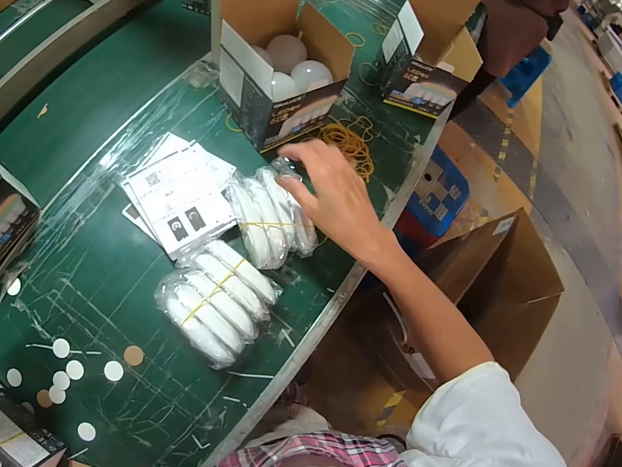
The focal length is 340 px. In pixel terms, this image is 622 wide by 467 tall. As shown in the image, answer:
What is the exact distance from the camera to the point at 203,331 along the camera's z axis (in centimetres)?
34.4

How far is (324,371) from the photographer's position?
1.10 m

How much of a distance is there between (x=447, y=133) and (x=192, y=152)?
4.820 feet

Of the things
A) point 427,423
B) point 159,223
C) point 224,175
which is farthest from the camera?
point 224,175

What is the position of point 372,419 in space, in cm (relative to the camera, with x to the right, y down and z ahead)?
(26.8, 69.1, 112.7)

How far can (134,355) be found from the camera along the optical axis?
354 millimetres

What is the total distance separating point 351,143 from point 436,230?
424 mm

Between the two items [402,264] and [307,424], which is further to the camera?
[307,424]

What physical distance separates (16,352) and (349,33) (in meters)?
0.83

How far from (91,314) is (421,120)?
2.095 feet

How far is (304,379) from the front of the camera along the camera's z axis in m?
1.08

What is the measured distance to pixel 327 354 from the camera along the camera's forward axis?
3.624 ft

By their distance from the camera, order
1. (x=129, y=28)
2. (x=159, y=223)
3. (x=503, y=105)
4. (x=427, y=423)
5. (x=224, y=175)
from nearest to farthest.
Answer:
1. (x=427, y=423)
2. (x=159, y=223)
3. (x=224, y=175)
4. (x=129, y=28)
5. (x=503, y=105)

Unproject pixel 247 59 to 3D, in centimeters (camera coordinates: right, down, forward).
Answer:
(-6.5, -20.6, 35.3)

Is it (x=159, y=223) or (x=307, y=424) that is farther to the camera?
(x=307, y=424)

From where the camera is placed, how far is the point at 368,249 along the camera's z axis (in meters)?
0.33

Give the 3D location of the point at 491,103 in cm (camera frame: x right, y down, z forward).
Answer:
(115.4, -79.5, 175.5)

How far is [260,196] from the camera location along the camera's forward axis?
401 millimetres

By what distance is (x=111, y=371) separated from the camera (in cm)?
33.8

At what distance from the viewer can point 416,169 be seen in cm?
54.8

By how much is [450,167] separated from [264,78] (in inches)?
29.33

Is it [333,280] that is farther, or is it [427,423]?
[333,280]

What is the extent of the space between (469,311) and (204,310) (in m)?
0.95
